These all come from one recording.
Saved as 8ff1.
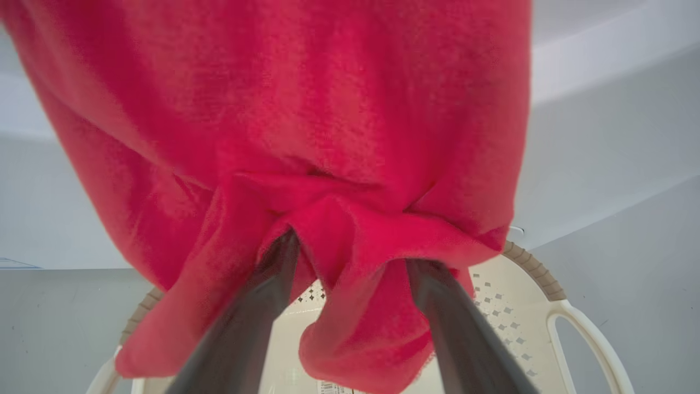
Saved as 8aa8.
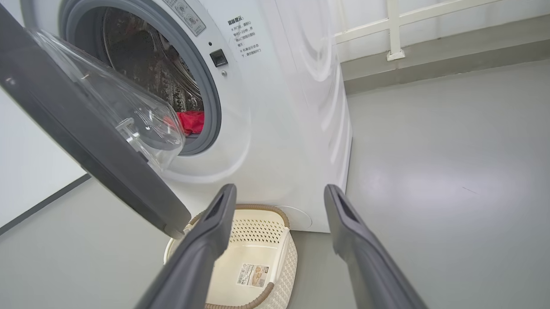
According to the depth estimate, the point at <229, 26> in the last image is twenty-nine centimetres from the camera.
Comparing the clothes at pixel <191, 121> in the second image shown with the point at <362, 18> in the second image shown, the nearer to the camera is the clothes at pixel <191, 121> in the second image shown.
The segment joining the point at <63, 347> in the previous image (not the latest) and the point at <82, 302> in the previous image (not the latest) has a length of five centimetres.
